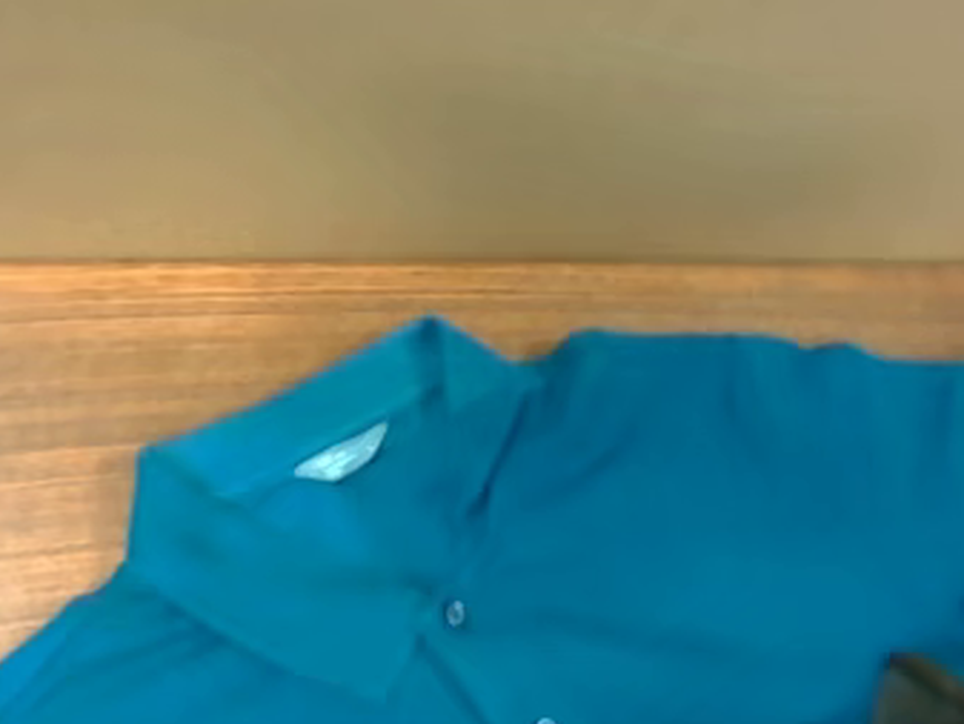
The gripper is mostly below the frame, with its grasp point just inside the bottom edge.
Lateral shift needed to align the end effector with the collar? (Unit: centimeters) Reply in plain English.
Answer:
It comes to 5.4 centimeters left.
Robot, is the shirt at (479, 642) under 65 centimeters from your finger tips? Yes or no?
Answer:
Yes.
distance gripper fingertips→the pale tag? (Unit: centimeters) Reply in plain English.
Answer:
My estimate: 33.0 centimeters.
Along the gripper's forward direction, how far do the fingertips have left to the collar? (Unit: centimeters) Reply in plain English.
Answer:
The collar is 23.6 centimeters ahead.
